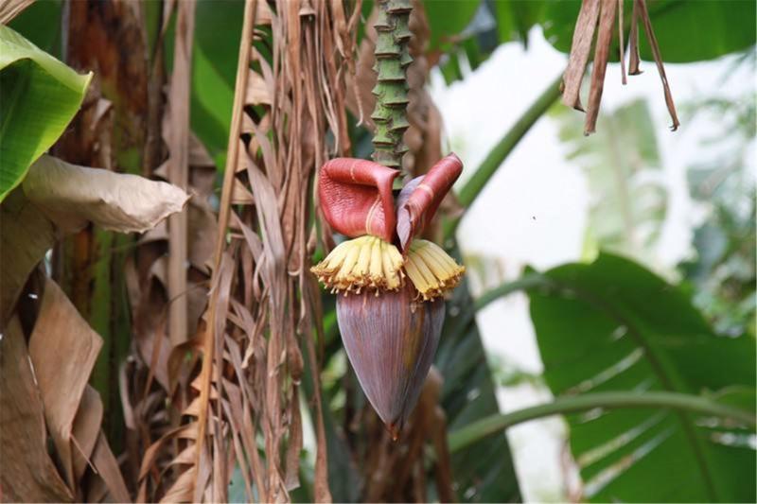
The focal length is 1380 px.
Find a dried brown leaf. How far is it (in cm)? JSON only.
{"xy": [61, 368], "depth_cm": 190.1}
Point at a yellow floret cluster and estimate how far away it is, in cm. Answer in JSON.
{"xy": [389, 268], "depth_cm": 130.7}
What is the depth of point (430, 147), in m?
2.39
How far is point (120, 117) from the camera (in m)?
2.06
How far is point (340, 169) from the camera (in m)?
1.32
